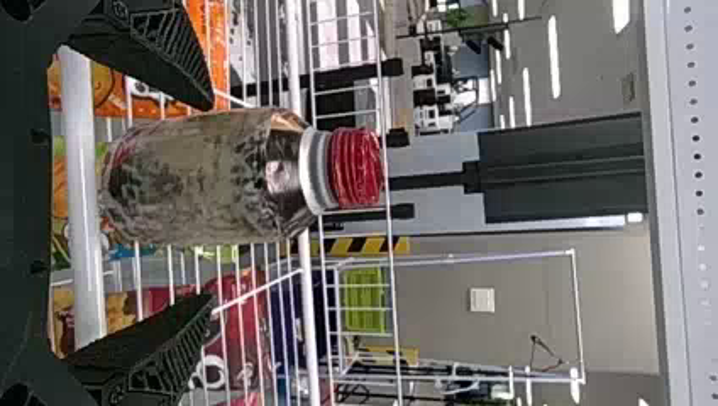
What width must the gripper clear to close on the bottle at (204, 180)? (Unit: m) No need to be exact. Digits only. 0.06
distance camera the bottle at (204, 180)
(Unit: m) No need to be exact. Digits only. 0.16
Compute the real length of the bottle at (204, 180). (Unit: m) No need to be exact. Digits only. 0.13
